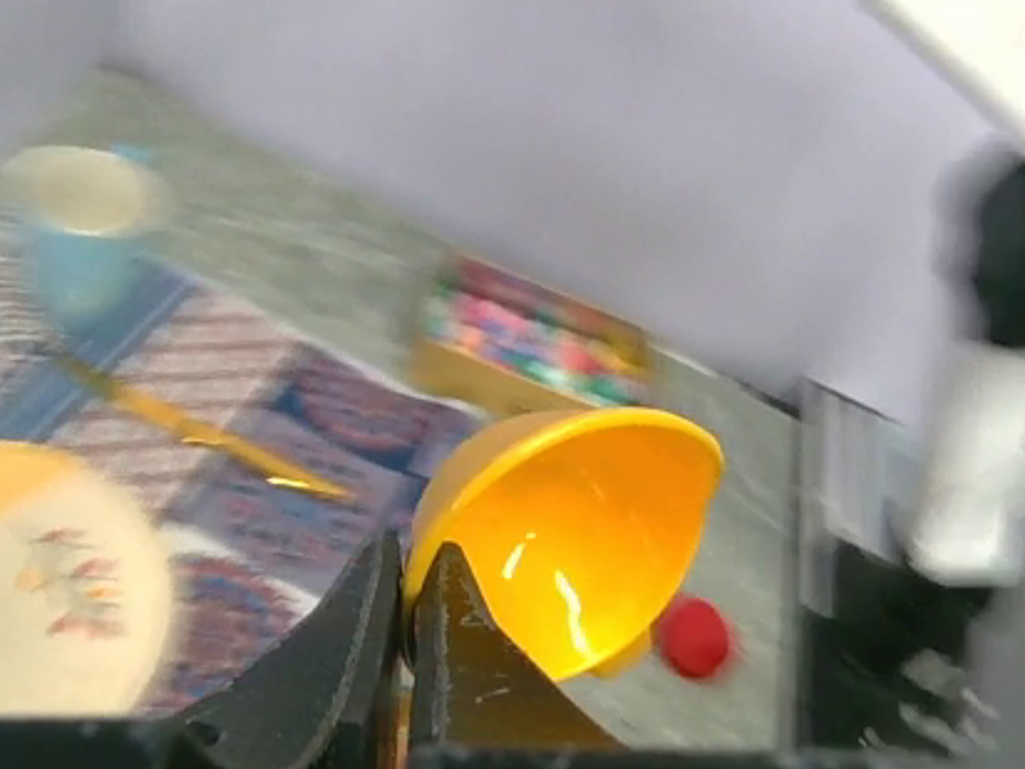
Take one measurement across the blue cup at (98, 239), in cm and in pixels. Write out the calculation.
Actual size ≈ 10.5 cm
Edge pixels: (67, 147), (121, 304)
Size in the image = sqrt((121 - 67)^2 + (304 - 147)^2) = 166 px
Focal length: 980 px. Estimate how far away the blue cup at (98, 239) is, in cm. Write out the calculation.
Depth = focal length * actual size / size in the image = 980 * 10.5 / 166 = 62.0 cm
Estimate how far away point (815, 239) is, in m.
0.835
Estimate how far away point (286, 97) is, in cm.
86.6
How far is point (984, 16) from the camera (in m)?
0.375
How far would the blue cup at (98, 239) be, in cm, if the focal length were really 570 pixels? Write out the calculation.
Depth = focal length * actual size / size in the image = 570 * 10.5 / 166 = 36.1 cm
